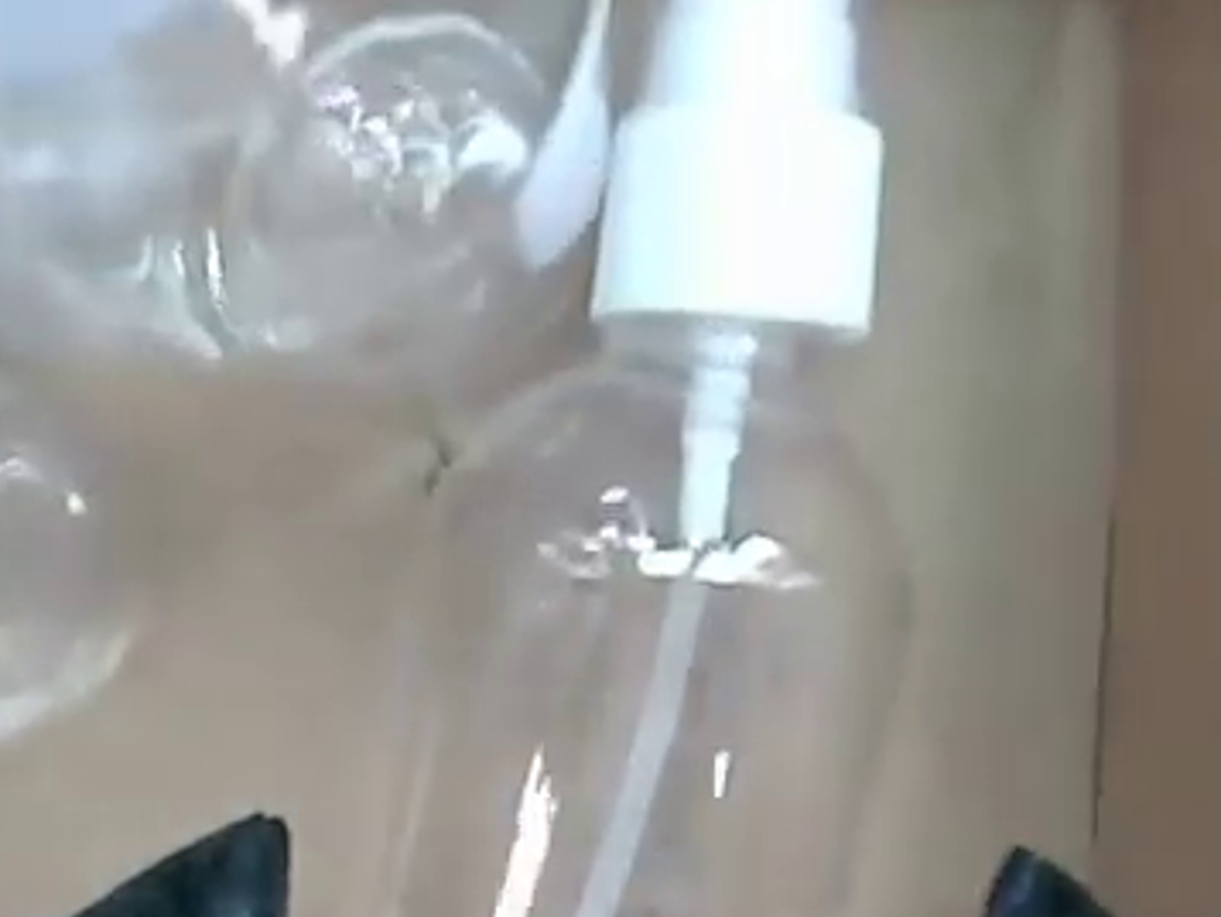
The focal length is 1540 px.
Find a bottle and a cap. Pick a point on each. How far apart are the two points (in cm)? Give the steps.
Bottle: at (654, 644), depth: about 15.1 cm
Cap: at (747, 148), depth: about 12.6 cm
Offset in the image plane: about 4.2 cm
Depth offset = 15.1 - 12.6 = 2.5 cm
Distance = sqrt(offset in the image plane^2 + depth offset^2) = sqrt(4.2^2 + 2.5^2) = 4.9 cm
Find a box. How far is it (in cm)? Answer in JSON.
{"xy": [1144, 388], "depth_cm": 13.7}
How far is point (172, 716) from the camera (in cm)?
15.7
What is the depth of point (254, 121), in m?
0.151
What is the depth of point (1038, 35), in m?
0.142
